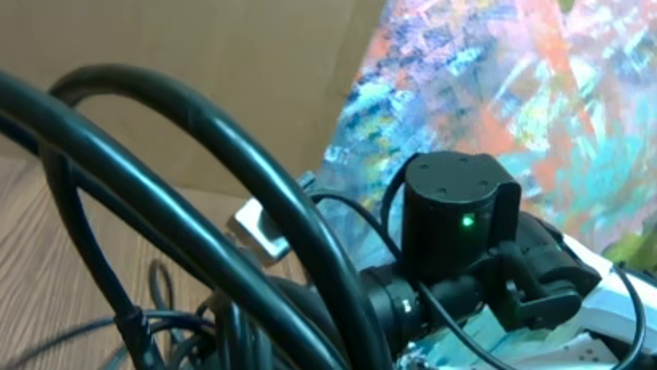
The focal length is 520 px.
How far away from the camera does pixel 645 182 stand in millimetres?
1182

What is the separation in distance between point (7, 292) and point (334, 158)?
529mm

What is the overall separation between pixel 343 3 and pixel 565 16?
419mm

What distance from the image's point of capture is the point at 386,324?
32.0 cm

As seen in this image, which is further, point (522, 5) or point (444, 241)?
point (522, 5)

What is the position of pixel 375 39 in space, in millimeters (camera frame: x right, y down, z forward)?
(80, -240, 860)

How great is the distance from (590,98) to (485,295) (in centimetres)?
83.0

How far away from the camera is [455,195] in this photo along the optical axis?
0.989 ft

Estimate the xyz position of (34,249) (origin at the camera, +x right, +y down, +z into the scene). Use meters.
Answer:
(-0.357, 0.080, 0.679)

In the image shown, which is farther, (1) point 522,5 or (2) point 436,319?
(1) point 522,5

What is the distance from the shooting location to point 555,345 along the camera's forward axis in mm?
492

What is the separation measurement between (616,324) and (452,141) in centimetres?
61.4

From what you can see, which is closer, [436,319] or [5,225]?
[436,319]

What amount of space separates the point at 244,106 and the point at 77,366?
45.0 cm

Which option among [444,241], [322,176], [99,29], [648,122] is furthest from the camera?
[648,122]

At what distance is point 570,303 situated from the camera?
0.339 metres

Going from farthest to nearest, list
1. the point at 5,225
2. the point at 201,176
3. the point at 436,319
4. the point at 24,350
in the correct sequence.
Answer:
the point at 201,176 → the point at 5,225 → the point at 24,350 → the point at 436,319

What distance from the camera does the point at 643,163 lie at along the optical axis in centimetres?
114.7

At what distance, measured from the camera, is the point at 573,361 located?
48.3cm

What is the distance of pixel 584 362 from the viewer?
481 mm

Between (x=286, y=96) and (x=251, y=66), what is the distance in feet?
0.244

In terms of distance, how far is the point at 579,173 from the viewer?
111.6 centimetres

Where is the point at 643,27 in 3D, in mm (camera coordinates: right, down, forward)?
(617, -310, 952)
